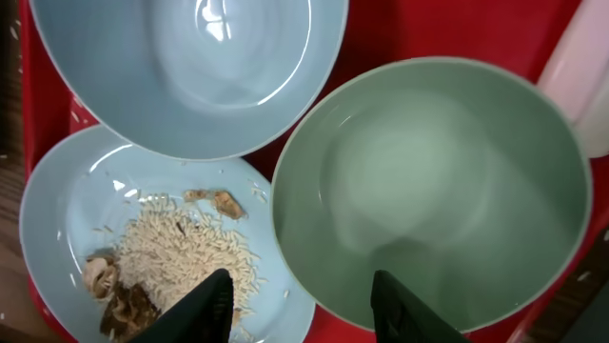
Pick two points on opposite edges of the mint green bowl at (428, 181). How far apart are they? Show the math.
True size ≈ 11.6 cm
Opposite edges: (272, 189), (591, 199)
Size in the image = √((591 − 272)² + (199 − 189)²) = 319 px
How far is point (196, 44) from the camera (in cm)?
15.7
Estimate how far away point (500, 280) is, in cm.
14.0
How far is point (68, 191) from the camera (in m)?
0.191
